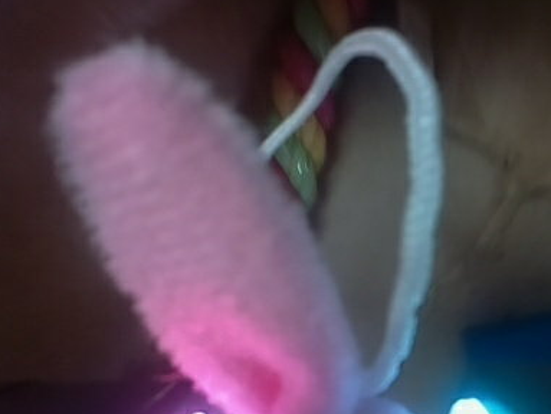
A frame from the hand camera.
Q1. How far is point 548,17 from point 486,109? Report lengths in centimeters. Roughly is fine.
A1. roughly 3 centimeters

Q2. the depth at point 544,322? Report lengths in centimeters. Roughly is fine.
A2. roughly 13 centimeters

Q3. For this image, determine the depth of point 456,66. Report lengths in centimeters. Roughly is fine.
A3. roughly 15 centimeters

Q4. How far off is point 524,322 from whoever took this picture? Report lengths in centimeters. Roughly is fine.
A4. roughly 13 centimeters

Q5. Find the depth of point 486,109. Report lengths in centimeters. Roughly is fine.
A5. roughly 15 centimeters

Q6. Point 495,154 — depth? Report lengths in centimeters. Roughly is fine.
A6. roughly 14 centimeters

Q7. From the viewpoint of this shot, is point 548,17 under 6 centimeters away?
A7. no

Q8. Measure the straight-line distance from point 548,209 to point 524,322. Report lengths in centimeters. Roughly is fine.
A8. roughly 4 centimeters

